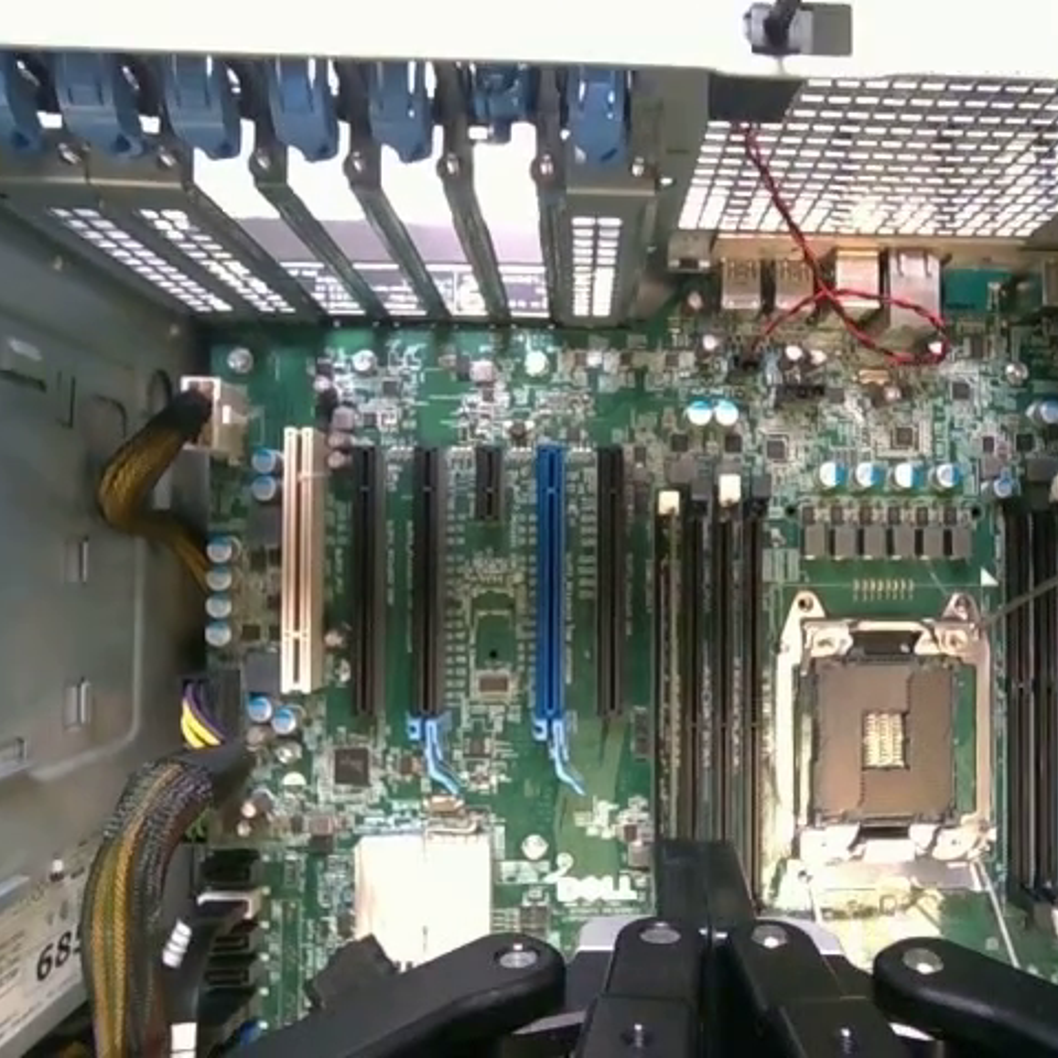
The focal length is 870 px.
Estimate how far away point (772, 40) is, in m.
0.153
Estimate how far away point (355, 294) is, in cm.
26.8
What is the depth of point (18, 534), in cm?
20.6
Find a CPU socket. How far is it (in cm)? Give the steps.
Location: (887, 752)
Endpoints: (771, 723), (990, 727)
Span in the image = √((990 − 771)² + (727 − 723)²) = 219 px
Actual span ≈ 7.8 cm
Distance = focal length × actual span / span in the image = 870 × 7.8 / 219 = 31.0 cm
